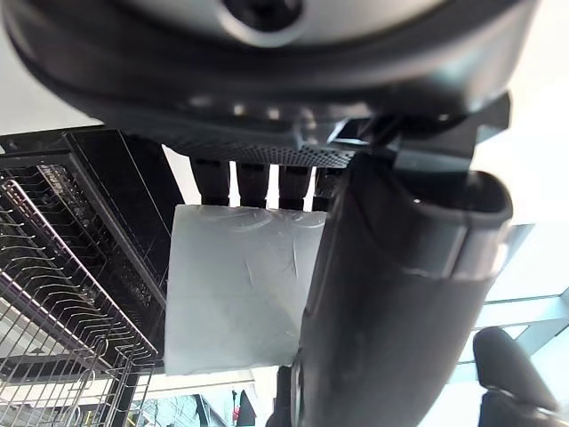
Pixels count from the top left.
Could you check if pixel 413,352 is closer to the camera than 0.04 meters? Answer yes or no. No
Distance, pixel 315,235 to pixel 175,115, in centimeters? 7.7 centimeters
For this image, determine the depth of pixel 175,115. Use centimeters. 5.3 centimeters
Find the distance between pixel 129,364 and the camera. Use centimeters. 61.8 centimeters
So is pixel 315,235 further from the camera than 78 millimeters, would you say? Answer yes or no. Yes
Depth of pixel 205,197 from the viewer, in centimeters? 12.7 centimeters
